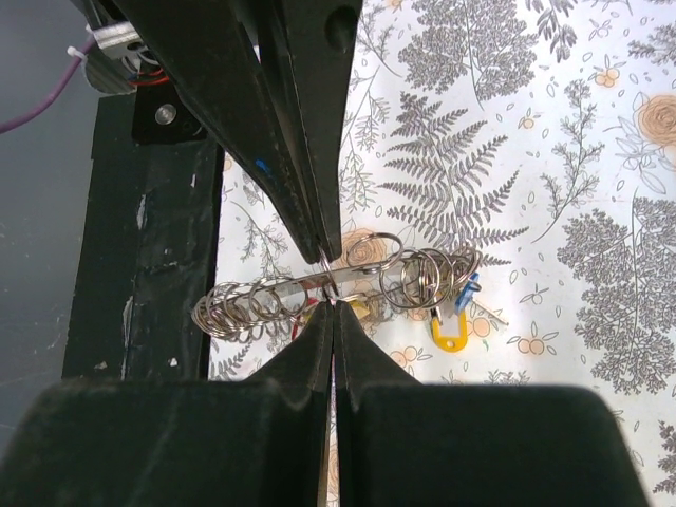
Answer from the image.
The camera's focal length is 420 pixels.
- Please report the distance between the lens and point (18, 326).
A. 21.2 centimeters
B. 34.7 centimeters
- B
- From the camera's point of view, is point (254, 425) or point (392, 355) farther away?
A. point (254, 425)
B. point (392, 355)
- B
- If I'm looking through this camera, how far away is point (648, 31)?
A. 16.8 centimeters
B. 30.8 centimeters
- B
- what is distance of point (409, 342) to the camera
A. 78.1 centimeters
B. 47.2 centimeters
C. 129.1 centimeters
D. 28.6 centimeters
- D
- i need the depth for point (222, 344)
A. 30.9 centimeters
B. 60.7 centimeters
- A
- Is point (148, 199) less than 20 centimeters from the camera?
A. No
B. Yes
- A
